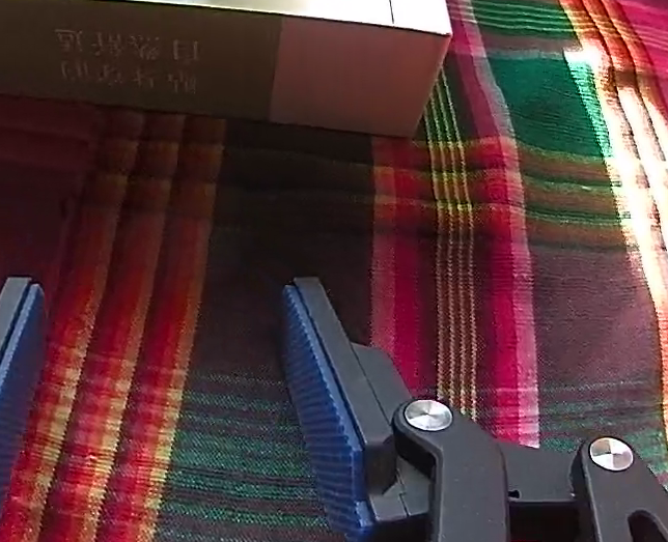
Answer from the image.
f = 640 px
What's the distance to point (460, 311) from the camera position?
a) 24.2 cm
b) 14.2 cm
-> b)
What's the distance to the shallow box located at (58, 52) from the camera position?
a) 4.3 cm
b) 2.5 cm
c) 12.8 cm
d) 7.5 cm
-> c)
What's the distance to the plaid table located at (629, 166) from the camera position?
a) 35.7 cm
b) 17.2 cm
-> b)
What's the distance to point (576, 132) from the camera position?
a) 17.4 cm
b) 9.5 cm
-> a)
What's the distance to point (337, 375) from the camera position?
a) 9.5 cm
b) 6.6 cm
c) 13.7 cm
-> a)
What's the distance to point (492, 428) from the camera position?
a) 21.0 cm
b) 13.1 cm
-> b)
